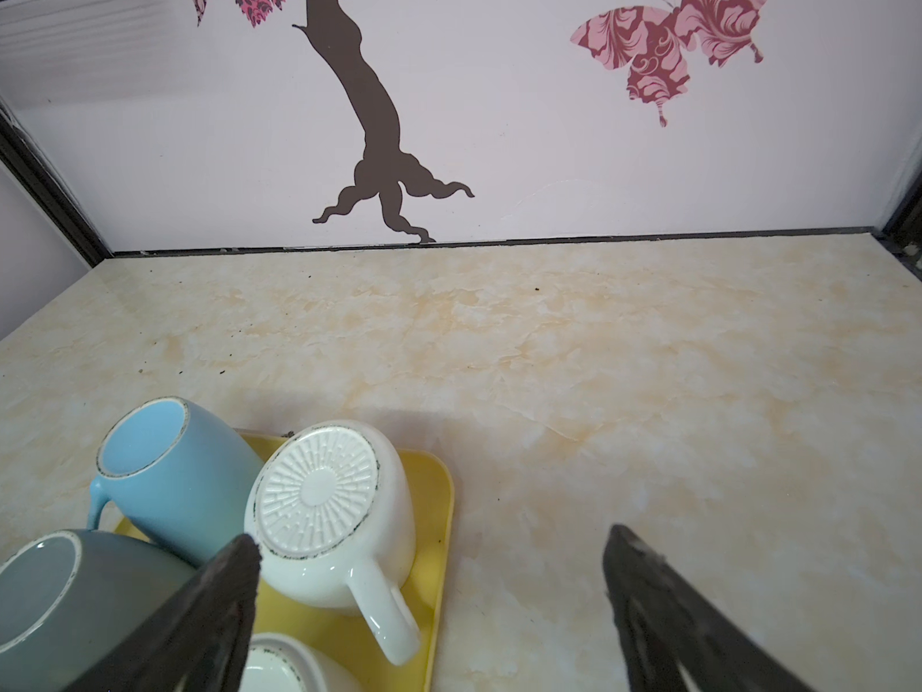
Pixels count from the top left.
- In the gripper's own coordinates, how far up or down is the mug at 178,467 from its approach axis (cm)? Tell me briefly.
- You'd move 9 cm down.
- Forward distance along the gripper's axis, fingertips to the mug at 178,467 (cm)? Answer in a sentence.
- The remaining forward travel before the fingers are even with the mug at 178,467 is 12 cm.
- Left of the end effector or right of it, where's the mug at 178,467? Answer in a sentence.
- Compared with the jaws, the mug at 178,467 is off to the left.
